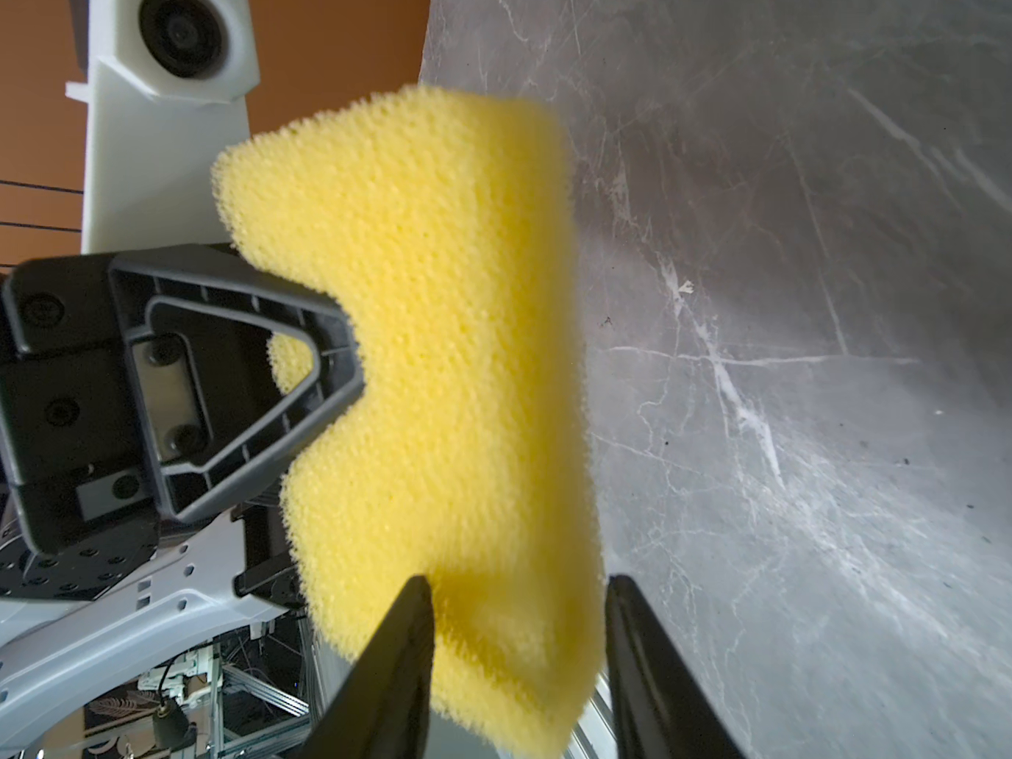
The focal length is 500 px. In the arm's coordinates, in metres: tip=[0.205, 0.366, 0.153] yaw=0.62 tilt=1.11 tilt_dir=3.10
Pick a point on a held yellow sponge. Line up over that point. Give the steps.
Held yellow sponge: pixel (440, 349)
Going straight down, the gripper lands at: (513, 600)
Error right in the picture ≈ 0.006 m, ignoring height (the point only appears left of the landing spot because of the viewpoint)
Error up in the picture ≈ 0.044 m
Picture right, in the arm's axes = (cos(yaw), sin(yaw)) = (cos(0.62), sin(0.62)) = (0.814, 0.581)
Picture up, in the arm's axes = (-sin(yaw), cos(yaw)) = (-0.581, 0.814)
Move = error right × picture right + error up × picture up = 0.006 × (0.814, 0.581) + 0.044 × (-0.581, 0.814) = (-0.021, 0.039) m
New position = tip + move = (0.205, 0.366) + (-0.021, 0.039) = (0.184, 0.405) m
Distance to move = √((-0.021)² + 0.039²) = 0.044 m
Lined up before the move (within 0.02 m)? 0.044 ≥ 0.02, so no
